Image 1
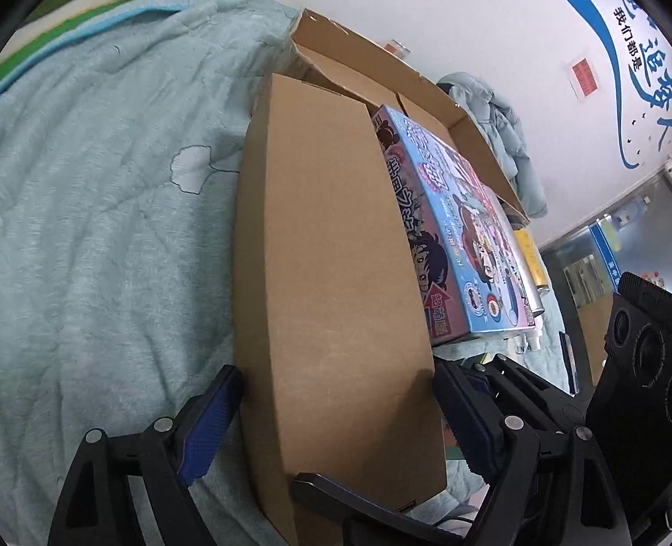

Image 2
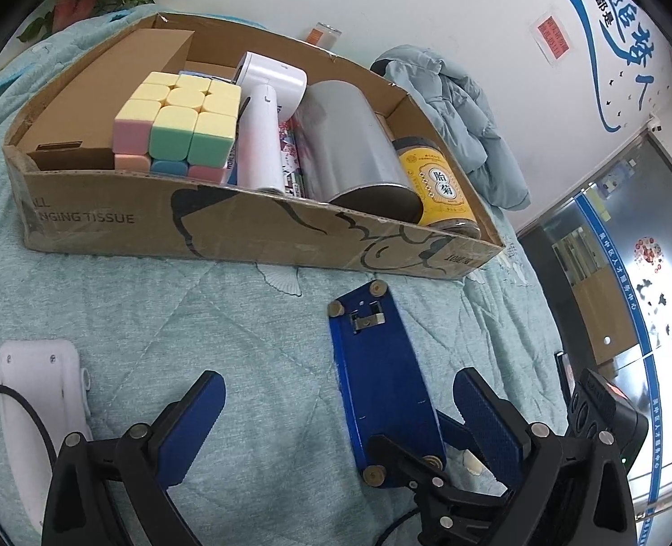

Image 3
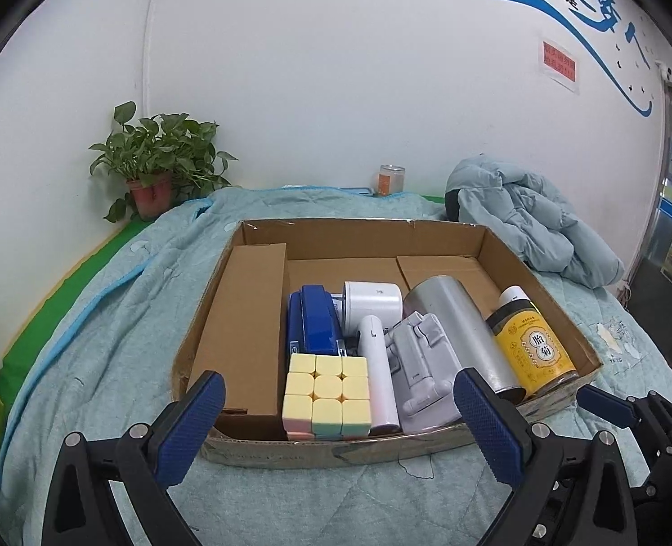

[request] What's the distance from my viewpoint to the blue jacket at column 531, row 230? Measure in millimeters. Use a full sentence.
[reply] Seen from the camera, the blue jacket at column 531, row 230 lies at a depth of 478 millimetres.
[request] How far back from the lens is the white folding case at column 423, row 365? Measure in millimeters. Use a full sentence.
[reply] Looking through the camera, the white folding case at column 423, row 365 is about 219 millimetres away.
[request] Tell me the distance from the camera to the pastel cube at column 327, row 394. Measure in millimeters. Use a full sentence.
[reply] From the viewpoint of this photo, the pastel cube at column 327, row 394 is 170 millimetres away.
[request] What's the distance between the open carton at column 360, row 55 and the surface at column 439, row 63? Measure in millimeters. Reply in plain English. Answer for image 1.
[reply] Straight-line distance, the open carton at column 360, row 55 to the surface at column 439, row 63: 668 millimetres.
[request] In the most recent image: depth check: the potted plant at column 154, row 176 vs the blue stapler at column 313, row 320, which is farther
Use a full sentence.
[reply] From the camera's viewpoint, the farther of the potted plant at column 154, row 176 and the blue stapler at column 313, row 320 is the potted plant.
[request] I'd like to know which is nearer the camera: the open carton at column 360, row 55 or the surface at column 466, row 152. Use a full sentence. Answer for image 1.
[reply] Of the open carton at column 360, row 55 and the surface at column 466, row 152, the camera is closer to the open carton at column 360, row 55.
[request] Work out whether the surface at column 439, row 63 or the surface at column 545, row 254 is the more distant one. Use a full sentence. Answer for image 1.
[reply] Between the surface at column 439, row 63 and the surface at column 545, row 254, the object deeper in the scene is the surface at column 545, row 254.
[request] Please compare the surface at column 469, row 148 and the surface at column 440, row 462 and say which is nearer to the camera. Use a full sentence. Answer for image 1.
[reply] Comparing how far the surface at column 469, row 148 and the surface at column 440, row 462 are from the camera, the nearer is the surface at column 440, row 462.
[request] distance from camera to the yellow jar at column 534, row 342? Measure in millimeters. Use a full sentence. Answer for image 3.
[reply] The camera's distance to the yellow jar at column 534, row 342 comes out to 216 millimetres.
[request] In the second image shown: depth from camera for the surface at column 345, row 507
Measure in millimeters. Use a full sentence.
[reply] From the lens, the surface at column 345, row 507 is about 128 millimetres away.
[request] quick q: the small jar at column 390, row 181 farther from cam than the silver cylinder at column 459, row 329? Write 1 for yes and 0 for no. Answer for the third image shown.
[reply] 1
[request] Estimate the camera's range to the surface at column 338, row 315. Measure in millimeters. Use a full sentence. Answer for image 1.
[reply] The camera's distance to the surface at column 338, row 315 comes out to 115 millimetres.
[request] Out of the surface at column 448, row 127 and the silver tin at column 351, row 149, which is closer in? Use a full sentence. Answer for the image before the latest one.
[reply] Of the two, the surface at column 448, row 127 and the silver tin at column 351, row 149, the one nearest the camera is the silver tin at column 351, row 149.
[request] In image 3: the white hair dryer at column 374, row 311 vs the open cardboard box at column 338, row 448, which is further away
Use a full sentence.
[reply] Given the white hair dryer at column 374, row 311 and the open cardboard box at column 338, row 448, the farther one from the lens is the white hair dryer.
